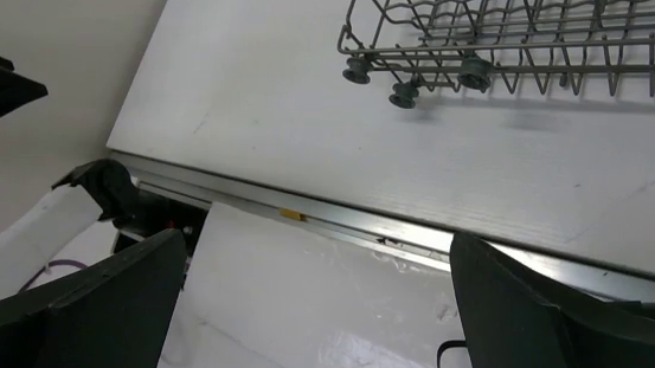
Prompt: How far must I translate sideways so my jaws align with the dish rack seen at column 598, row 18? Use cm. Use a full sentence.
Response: To line the gripper up with the dish rack seen at column 598, row 18, it needs to move 25.1 cm to the right.

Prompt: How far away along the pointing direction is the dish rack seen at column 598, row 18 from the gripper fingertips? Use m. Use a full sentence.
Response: Counting only the direction the gripper points, the dish rack seen at column 598, row 18 is ahead of the jaw tips by 0.314 m.

